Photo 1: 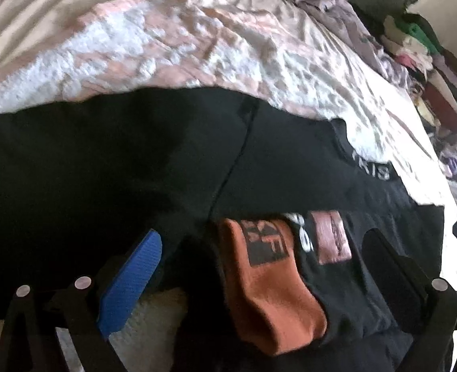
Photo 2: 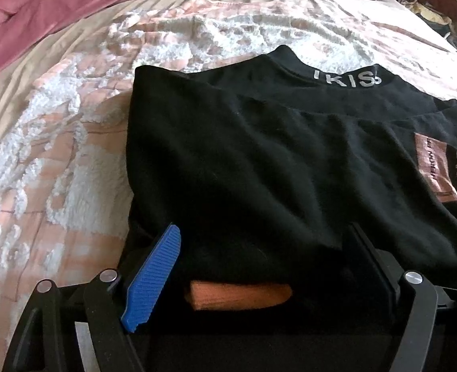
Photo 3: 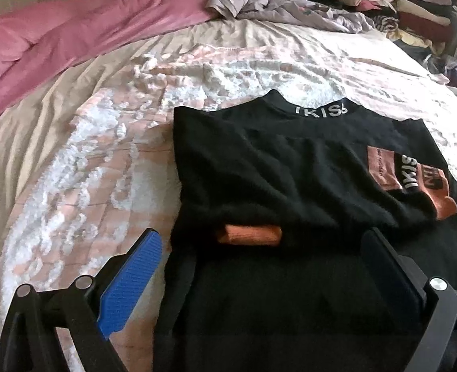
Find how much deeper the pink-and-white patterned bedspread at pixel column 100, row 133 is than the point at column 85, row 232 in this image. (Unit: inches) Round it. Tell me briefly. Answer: Looks like 4 inches.
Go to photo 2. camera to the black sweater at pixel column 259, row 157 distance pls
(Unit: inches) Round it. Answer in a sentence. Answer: That's 6 inches.
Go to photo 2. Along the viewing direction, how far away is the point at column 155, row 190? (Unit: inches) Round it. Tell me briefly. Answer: Depth: 5 inches.
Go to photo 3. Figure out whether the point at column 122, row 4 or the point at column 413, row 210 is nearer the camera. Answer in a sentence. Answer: The point at column 413, row 210 is in front.
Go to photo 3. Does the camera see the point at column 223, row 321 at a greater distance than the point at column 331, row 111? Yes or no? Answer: No
